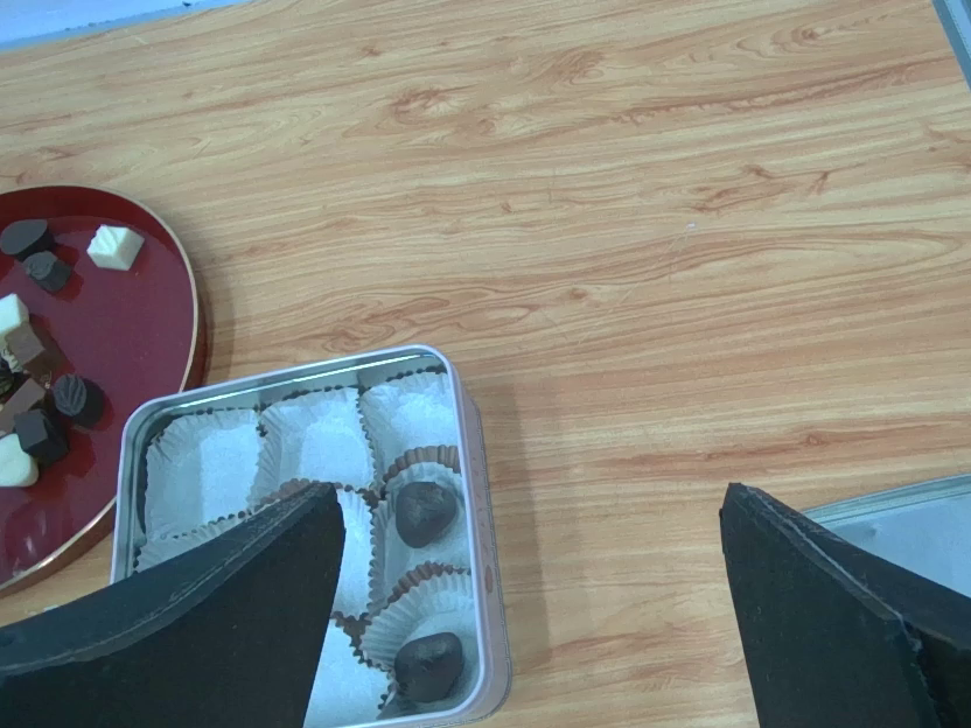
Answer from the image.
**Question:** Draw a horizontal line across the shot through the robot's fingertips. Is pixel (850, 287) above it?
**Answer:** Yes.

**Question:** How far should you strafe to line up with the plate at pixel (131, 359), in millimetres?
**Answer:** Around 258mm to the left.

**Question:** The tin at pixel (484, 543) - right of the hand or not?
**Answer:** no

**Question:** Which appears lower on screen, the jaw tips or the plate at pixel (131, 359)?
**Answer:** The jaw tips are lower in the photo.

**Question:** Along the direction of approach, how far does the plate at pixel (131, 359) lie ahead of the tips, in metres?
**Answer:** Close to 0.253m.

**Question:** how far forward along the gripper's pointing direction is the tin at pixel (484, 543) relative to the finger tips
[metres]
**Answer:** Still 0.107m.

